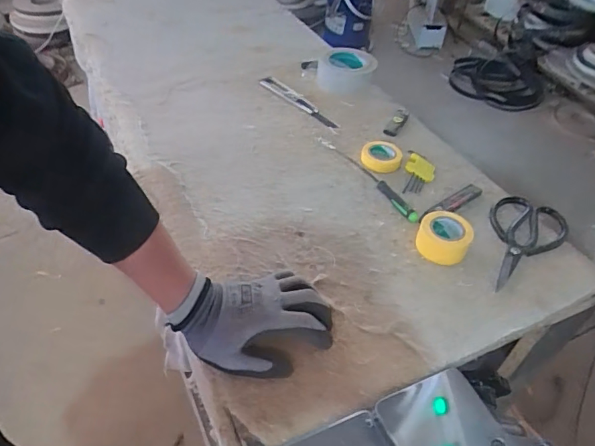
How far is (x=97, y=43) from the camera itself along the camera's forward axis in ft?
3.261

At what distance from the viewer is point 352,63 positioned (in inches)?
37.32

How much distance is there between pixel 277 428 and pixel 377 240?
285 mm

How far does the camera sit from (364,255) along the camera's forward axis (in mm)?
619

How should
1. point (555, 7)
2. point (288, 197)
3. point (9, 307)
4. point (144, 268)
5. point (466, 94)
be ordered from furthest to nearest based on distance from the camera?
1. point (466, 94)
2. point (555, 7)
3. point (9, 307)
4. point (288, 197)
5. point (144, 268)

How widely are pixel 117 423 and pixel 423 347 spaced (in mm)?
1192

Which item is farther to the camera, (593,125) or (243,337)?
(593,125)

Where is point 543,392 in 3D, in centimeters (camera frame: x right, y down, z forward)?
(76.1, 52.6, 148.9)

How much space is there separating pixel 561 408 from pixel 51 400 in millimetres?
1533

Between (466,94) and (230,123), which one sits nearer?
(230,123)

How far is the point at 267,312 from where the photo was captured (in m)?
0.491

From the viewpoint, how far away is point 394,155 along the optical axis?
767mm

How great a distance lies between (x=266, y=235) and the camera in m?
0.636

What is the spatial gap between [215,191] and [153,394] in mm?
988

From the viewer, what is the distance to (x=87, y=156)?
408 mm

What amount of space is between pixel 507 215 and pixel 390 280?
225mm

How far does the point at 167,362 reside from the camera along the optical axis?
0.890 meters

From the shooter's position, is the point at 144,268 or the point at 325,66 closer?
the point at 144,268

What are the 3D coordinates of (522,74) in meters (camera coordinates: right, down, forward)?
(1.218, -0.802, 2.595)

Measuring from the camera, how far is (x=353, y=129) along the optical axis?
836mm

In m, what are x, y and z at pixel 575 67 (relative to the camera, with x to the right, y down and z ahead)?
(1.435, -0.805, 2.487)

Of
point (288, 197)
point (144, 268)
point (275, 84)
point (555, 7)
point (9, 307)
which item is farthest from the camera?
point (555, 7)

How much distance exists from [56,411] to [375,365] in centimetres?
128.3
